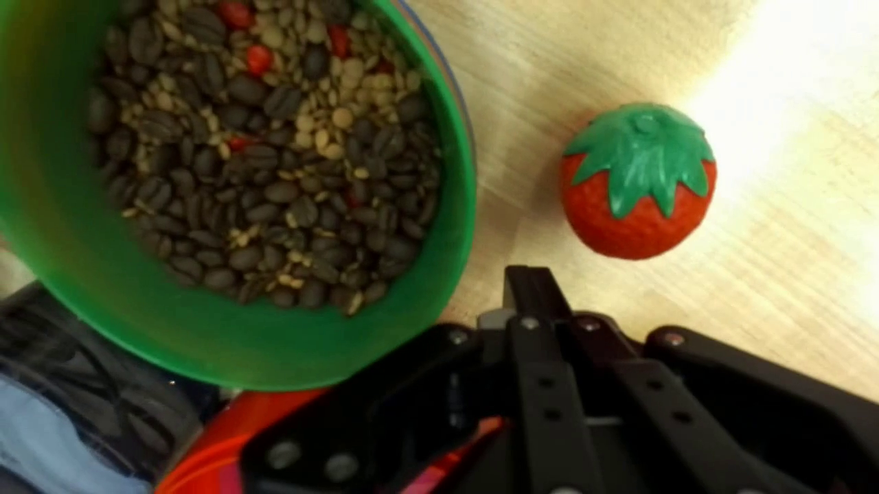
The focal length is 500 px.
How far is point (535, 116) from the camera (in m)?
0.168
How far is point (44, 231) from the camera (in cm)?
13.2
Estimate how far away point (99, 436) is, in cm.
16.9
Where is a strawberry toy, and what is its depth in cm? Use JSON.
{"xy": [639, 169], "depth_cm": 12.9}
